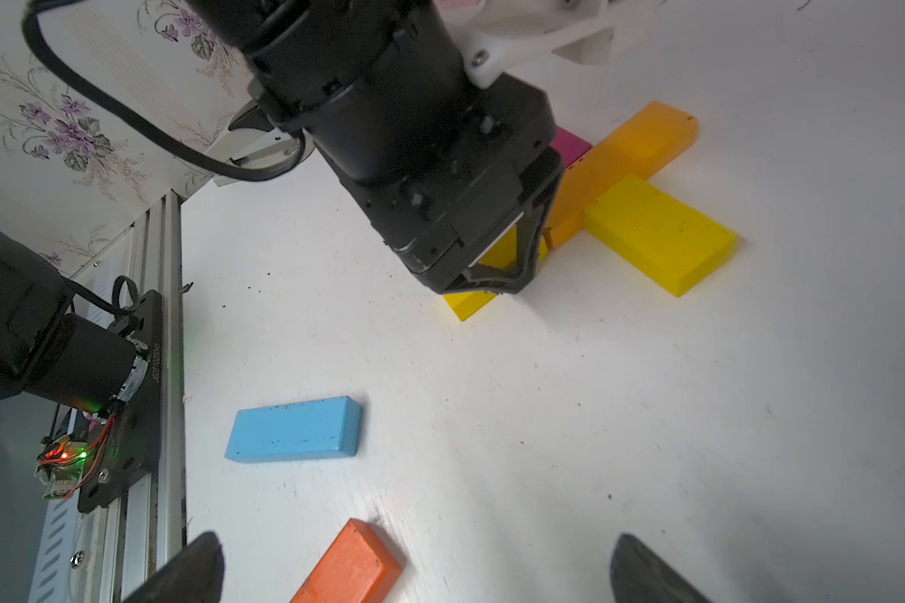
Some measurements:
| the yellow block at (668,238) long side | 6.0 cm |
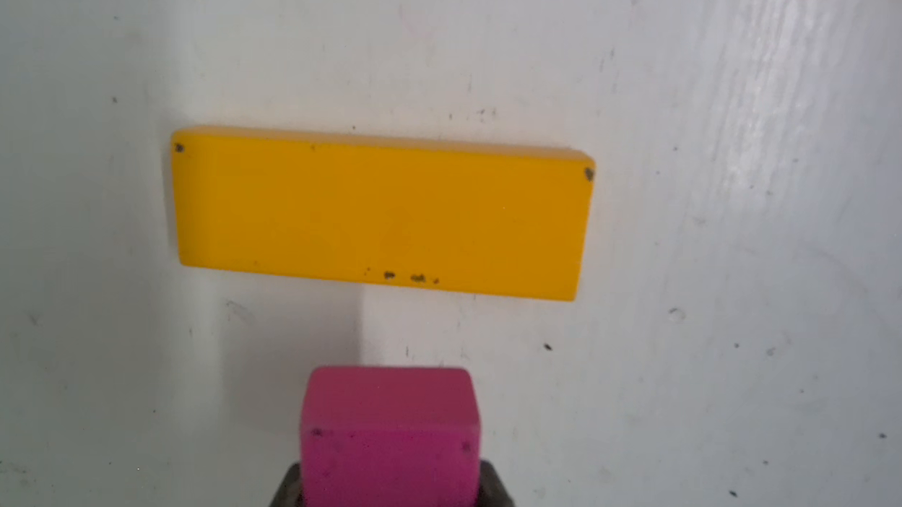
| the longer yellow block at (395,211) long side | 8.9 cm |
